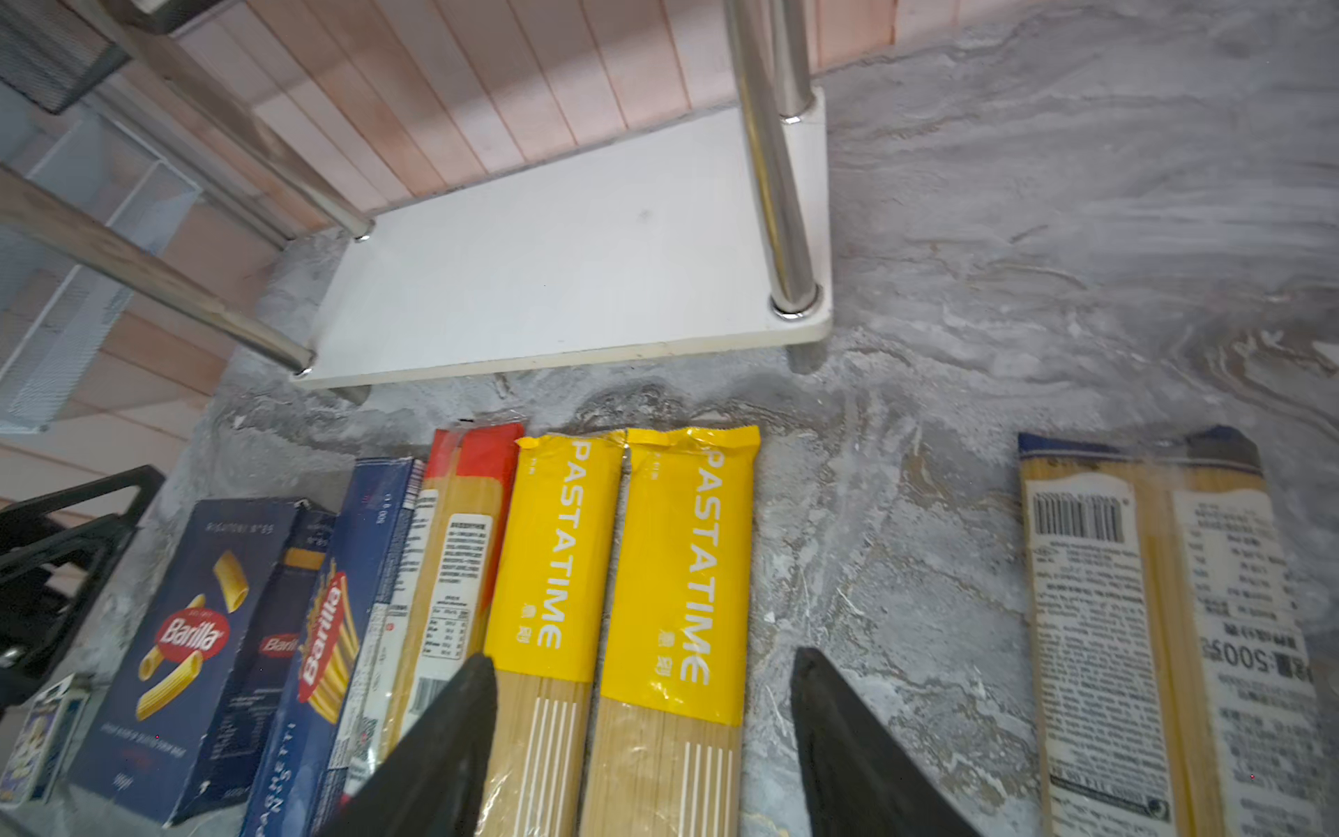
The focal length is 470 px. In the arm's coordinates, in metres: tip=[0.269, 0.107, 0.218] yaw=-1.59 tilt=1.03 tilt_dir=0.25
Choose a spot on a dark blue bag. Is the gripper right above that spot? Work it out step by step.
Dark blue bag: at (1160, 616)
Where the gripper would land: (778, 680)
Error right in the picture ≈ 0.165 m
Error up in the picture ≈ 0.021 m
Picture right, in the arm's axes = (cos(yaw), sin(yaw)) = (cos(-1.59), sin(-1.59)) = (-0.019, -1.000)
Picture up, in the arm's axes = (-sin(yaw), cos(yaw)) = (1.000, -0.019)
Move = error right × picture right + error up × picture up = 0.165 × (-0.019, -1.000) + 0.021 × (1.000, -0.019) = (0.018, -0.165) m
Target = tip + move = (0.269, 0.107) + (0.018, -0.165) = (0.287, -0.058) m
Length of the move = √(0.018² + (-0.165)²) = 0.166 m
Lined up (within 0.02 m)? 0.166 ≥ 0.02, so no
